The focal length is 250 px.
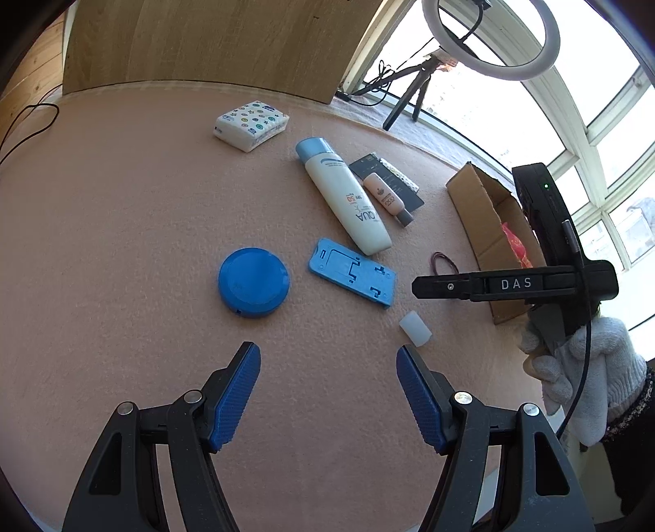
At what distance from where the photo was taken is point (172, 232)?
0.545 feet

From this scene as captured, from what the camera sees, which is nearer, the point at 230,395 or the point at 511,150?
the point at 230,395

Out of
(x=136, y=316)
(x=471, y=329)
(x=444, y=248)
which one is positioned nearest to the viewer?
(x=136, y=316)

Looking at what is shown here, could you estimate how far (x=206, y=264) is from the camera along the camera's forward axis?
0.551ft

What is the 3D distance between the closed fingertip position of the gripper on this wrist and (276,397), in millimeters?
56

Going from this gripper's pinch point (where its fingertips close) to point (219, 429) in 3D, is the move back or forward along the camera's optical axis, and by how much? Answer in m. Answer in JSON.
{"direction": "back", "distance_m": 0.068}

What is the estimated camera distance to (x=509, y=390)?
0.785ft

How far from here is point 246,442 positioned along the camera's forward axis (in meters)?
0.13

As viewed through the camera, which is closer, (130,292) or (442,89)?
(130,292)

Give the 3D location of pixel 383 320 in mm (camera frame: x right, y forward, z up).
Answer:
(46, 208, -35)

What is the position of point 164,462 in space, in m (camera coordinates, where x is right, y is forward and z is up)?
(-0.100, 0.098, -0.112)

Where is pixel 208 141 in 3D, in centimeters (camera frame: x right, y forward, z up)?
(-13.0, 22.1, 14.9)

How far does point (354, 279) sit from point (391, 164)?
22.6 cm

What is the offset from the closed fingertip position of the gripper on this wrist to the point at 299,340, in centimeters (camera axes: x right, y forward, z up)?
(-2.1, 4.2, -0.8)

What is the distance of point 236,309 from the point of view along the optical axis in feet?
0.51

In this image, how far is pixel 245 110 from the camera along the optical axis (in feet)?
0.73

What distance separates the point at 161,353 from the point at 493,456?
338 millimetres

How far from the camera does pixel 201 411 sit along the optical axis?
0.07 m

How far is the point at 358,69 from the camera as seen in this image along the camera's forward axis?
14.86 inches

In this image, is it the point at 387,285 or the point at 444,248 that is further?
the point at 444,248

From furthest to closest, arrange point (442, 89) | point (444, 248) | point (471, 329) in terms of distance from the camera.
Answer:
point (442, 89) > point (444, 248) > point (471, 329)

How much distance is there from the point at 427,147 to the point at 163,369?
567 mm

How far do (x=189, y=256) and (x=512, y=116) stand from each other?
91.4cm

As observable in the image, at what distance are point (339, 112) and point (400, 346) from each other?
1.264 ft

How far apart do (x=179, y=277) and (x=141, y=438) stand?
0.12 m

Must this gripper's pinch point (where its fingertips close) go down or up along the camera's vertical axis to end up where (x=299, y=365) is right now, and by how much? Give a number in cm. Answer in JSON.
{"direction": "down", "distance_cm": 2.4}

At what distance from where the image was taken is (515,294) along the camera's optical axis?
134mm
